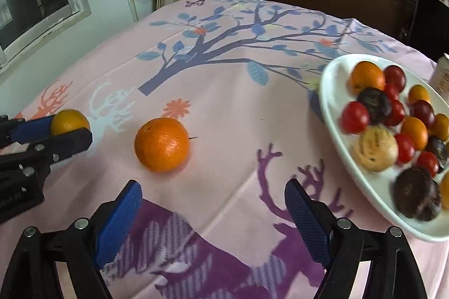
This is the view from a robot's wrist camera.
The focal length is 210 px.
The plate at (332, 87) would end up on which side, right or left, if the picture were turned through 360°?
right
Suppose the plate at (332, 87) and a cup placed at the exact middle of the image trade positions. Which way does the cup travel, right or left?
right
